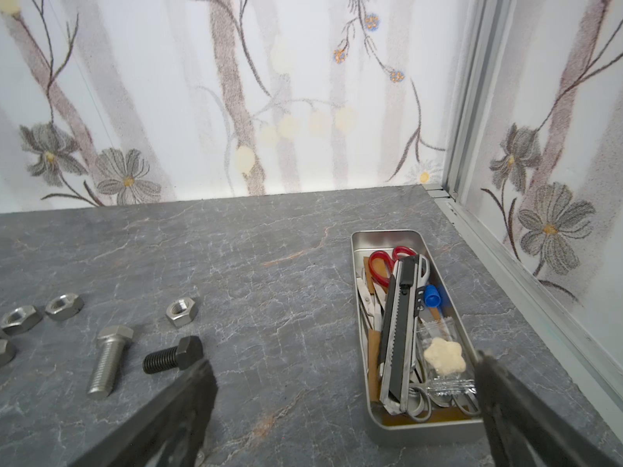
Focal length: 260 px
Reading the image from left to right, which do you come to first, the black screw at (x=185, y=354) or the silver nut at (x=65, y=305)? The silver nut
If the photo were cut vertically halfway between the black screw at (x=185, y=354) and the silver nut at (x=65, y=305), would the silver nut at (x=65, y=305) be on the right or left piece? Left
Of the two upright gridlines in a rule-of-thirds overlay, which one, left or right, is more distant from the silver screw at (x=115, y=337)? Right
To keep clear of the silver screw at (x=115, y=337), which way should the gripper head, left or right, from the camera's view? Right
